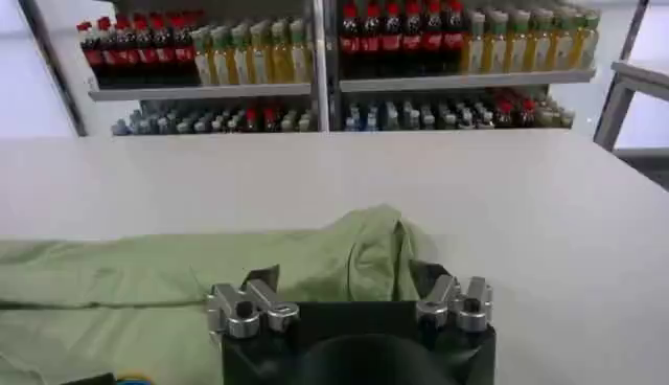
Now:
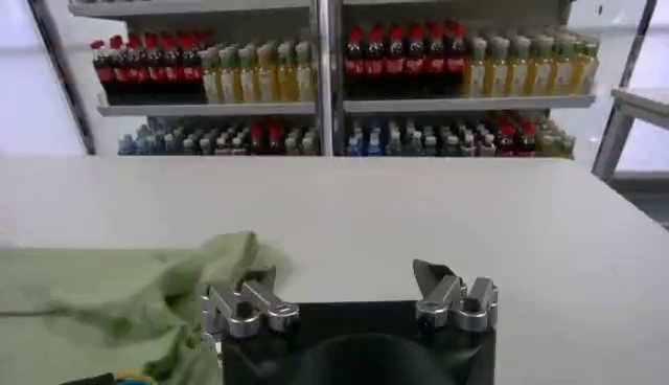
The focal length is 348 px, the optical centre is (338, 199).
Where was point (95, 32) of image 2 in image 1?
[82, 15]
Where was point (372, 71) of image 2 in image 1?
[368, 49]
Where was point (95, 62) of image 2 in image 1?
[83, 45]
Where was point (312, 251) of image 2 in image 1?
[311, 225]
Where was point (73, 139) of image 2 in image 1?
[64, 126]
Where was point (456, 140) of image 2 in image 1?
[454, 119]
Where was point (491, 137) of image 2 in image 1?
[490, 115]
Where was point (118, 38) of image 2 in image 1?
[106, 19]
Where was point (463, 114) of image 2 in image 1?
[461, 92]
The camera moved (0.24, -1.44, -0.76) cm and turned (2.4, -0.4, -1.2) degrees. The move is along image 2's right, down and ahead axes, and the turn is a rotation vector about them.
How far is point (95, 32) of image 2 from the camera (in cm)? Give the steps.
In image 1: (82, 15)
Lens distortion: small
With the camera's turn undone = (82, 15) rotated by (-2.4, 0.4, 1.2) degrees = (95, 29)
Shift in y = 29 - 32 = -3 px, too small to triangulate
Depth by eye ~ 185.6 cm
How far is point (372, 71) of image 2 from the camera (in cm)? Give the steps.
In image 1: (368, 49)
Lens distortion: small
With the camera's turn undone = (368, 49) rotated by (-2.4, 0.4, 1.2) degrees = (373, 67)
Shift in y = 67 - 71 = -4 px, too small to triangulate
Depth by eye ~ 125.6 cm
